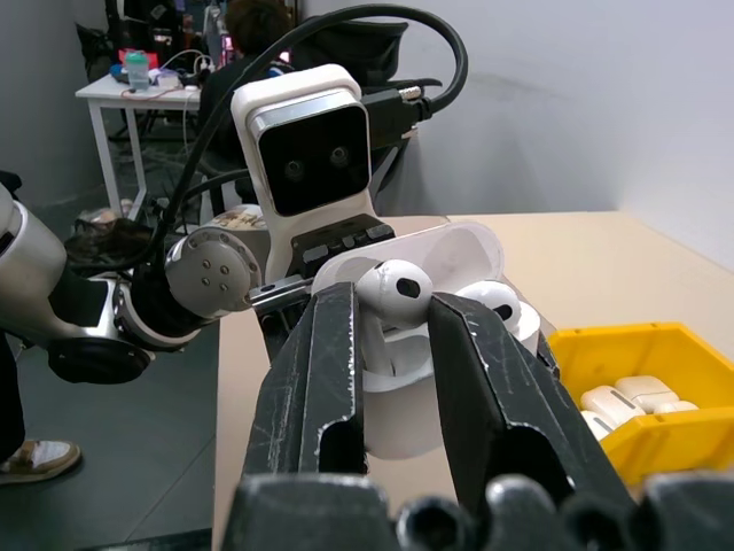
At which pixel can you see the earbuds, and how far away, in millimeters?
[397, 290], 97 millimeters

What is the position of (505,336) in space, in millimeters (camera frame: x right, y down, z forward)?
(23, 10, 73)

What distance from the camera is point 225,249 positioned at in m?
0.254

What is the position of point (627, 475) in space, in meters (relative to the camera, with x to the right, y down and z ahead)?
(0.207, 0.156, 0.346)

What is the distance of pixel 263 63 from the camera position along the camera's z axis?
208 millimetres

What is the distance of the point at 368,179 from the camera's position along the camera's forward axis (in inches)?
7.08

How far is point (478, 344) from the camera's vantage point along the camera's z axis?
0.071m

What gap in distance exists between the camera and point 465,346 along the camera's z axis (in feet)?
0.237

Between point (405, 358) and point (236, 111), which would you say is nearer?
point (405, 358)

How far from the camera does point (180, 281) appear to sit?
0.274 meters

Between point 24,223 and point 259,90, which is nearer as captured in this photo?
point 259,90

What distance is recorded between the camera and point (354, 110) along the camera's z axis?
15.5cm

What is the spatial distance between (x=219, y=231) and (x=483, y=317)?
205mm

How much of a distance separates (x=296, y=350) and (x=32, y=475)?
4.438 feet

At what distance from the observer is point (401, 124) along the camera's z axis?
0.176 meters

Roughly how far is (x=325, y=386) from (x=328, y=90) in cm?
12.4

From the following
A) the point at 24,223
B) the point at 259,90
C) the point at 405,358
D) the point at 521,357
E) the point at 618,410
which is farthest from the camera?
the point at 618,410

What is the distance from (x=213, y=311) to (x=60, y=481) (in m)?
1.134
